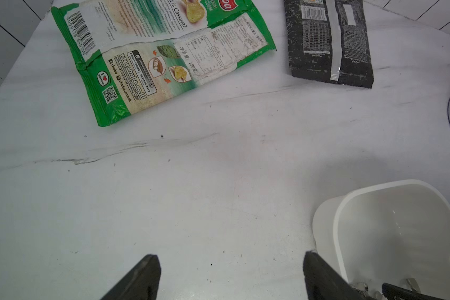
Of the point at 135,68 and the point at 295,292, the point at 295,292 is lower.
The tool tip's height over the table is 5.8 inches.
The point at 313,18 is 0.8 inches above the table.
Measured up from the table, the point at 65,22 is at 0.7 inches.
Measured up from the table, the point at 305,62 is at 0.6 inches.
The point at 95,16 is 1.0 inches above the table.
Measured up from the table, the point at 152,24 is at 0.6 inches.
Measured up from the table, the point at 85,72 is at 0.6 inches.
